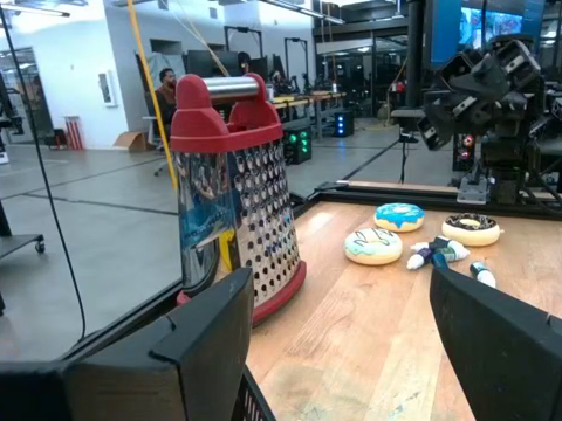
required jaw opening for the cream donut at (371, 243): 8.0 cm
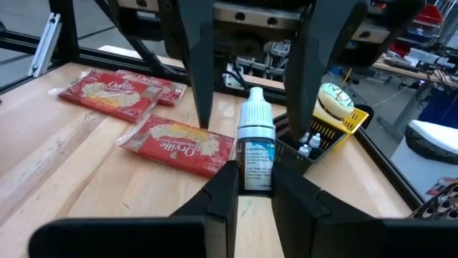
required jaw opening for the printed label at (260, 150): 1.1 cm
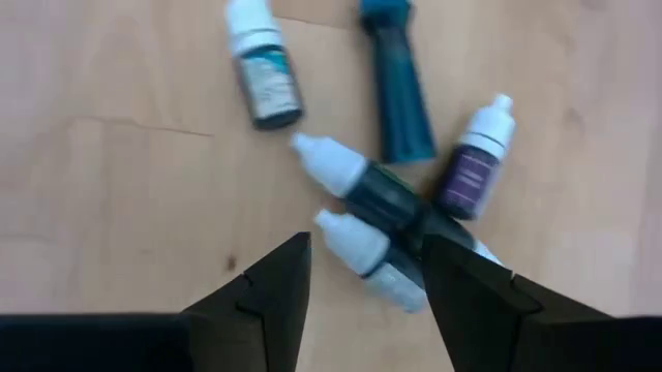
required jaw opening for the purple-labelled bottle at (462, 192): 1.6 cm
